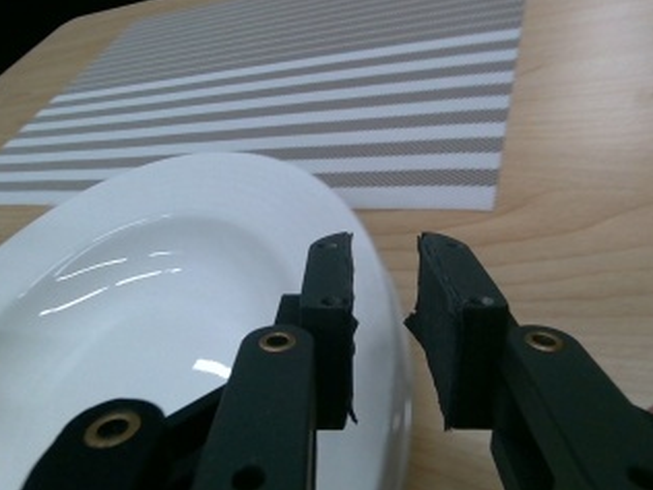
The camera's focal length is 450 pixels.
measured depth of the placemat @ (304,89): 31.2 cm
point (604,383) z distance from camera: 6.0 cm
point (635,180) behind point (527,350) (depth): 11.2 cm
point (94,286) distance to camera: 20.5 cm
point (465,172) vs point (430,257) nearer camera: point (430,257)
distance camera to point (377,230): 21.3 cm
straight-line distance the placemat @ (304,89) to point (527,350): 27.8 cm
